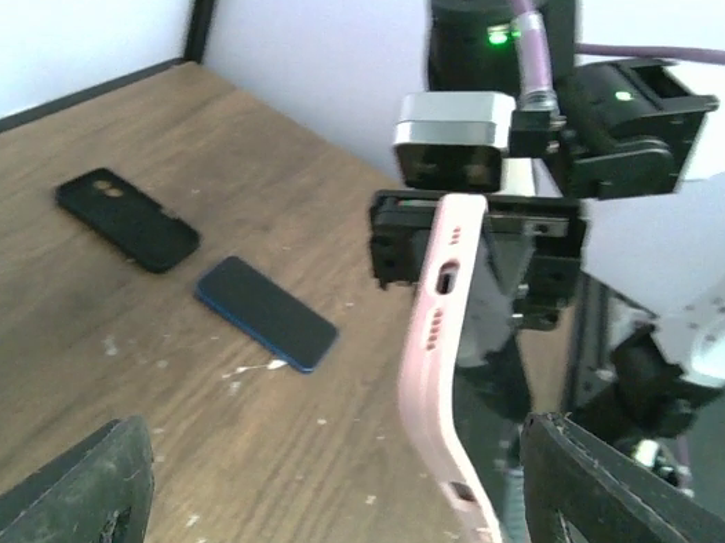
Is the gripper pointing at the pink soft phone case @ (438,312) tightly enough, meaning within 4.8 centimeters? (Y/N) Y.
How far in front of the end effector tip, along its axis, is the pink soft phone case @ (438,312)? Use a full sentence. To be level with the pink soft phone case @ (438,312), the gripper must still advance 1.6 inches.
